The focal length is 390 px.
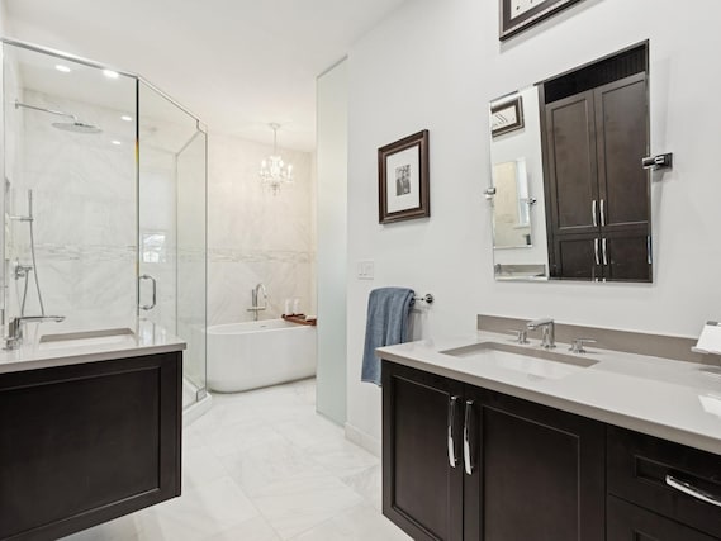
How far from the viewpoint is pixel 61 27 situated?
2642 millimetres

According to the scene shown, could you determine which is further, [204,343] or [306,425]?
[204,343]

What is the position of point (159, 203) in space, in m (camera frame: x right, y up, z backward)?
(-1.76, 0.59, -3.50)

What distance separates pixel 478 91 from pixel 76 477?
2333 millimetres

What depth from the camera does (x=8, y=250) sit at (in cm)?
240

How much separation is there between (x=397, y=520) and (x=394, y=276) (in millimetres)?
1291

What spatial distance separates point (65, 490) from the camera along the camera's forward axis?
1465 mm

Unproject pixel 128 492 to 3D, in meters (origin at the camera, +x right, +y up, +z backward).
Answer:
(-0.92, -0.88, -1.59)

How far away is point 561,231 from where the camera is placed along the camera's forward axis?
158cm

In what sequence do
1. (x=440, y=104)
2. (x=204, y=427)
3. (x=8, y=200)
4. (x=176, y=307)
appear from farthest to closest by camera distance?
(x=176, y=307) → (x=204, y=427) → (x=8, y=200) → (x=440, y=104)

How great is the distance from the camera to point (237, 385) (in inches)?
149

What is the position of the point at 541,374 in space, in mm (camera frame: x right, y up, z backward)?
(666, -381, -1413)

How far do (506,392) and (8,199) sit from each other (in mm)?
3043

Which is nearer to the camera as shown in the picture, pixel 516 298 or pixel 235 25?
pixel 516 298

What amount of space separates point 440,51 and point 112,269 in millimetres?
3168

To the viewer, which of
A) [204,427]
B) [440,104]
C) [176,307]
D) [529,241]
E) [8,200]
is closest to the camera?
[529,241]

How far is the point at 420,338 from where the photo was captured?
226cm

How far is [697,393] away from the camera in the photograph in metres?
0.95

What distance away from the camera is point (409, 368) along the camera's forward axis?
1.48 metres

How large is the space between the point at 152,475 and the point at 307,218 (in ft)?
13.0

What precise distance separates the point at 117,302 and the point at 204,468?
1.78 metres

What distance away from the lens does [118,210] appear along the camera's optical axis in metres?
3.51

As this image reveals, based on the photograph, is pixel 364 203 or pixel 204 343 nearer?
pixel 364 203
